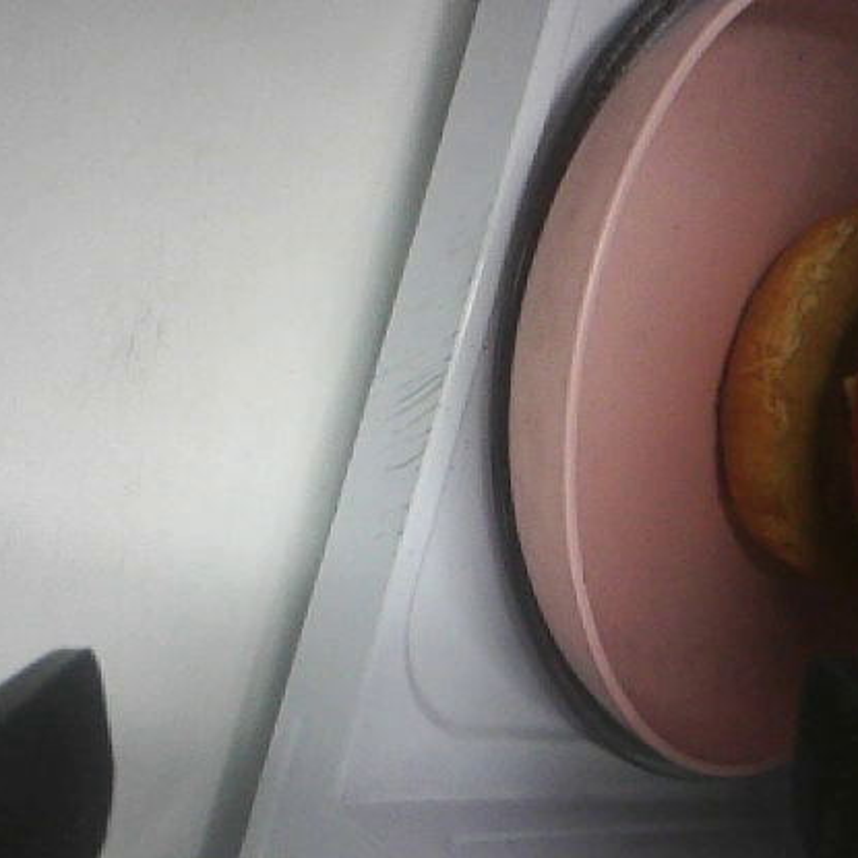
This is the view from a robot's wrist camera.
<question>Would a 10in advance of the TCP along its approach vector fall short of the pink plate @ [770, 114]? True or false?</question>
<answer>false</answer>
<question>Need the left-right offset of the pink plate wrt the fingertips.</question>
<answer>It comes to 3.3in right.</answer>
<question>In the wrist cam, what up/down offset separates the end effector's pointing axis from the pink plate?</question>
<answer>Target offset 2.3in up.</answer>
